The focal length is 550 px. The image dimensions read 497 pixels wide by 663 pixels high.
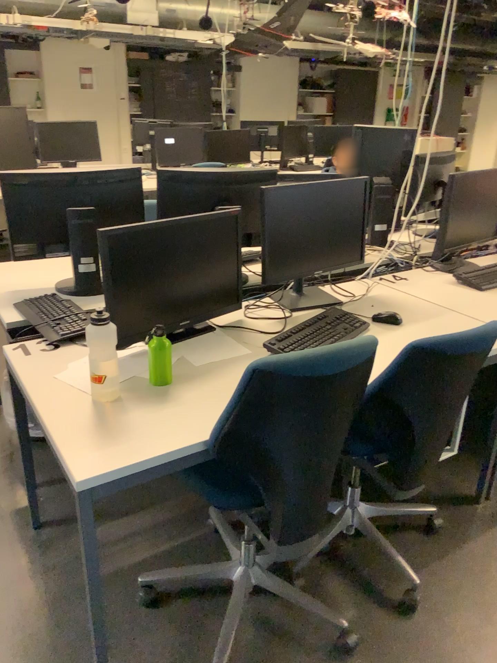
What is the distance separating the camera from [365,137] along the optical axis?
304 centimetres

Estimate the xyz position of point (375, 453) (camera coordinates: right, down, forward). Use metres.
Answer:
(0.40, 0.40, 1.72)

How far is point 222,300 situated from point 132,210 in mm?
628

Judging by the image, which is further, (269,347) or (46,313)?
(46,313)

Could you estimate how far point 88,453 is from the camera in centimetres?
125

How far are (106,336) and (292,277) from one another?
36.7 inches

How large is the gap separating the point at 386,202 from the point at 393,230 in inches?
20.2

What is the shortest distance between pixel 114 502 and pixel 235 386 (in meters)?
1.22

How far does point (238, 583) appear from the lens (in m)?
1.71

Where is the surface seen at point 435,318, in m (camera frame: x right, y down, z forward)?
(0.71, -0.02, 2.08)

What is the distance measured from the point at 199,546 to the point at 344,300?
1.10 m

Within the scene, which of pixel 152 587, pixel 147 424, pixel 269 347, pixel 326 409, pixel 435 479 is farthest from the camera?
pixel 435 479

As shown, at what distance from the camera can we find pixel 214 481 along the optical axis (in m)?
1.50

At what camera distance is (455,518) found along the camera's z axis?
215 cm

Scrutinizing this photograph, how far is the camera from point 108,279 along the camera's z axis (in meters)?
1.65

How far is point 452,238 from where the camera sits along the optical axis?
9.68 feet

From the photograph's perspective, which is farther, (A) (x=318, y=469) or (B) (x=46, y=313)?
(B) (x=46, y=313)

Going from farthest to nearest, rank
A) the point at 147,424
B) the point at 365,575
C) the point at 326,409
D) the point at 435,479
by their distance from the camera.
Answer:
the point at 435,479 > the point at 365,575 > the point at 147,424 > the point at 326,409

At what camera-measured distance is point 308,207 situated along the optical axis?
2.11 meters

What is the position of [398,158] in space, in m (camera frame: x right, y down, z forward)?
(0.78, -0.86, 2.85)

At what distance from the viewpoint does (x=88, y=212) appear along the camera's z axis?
2217mm

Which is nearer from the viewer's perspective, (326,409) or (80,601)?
(326,409)

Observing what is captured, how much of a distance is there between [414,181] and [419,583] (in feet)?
5.27
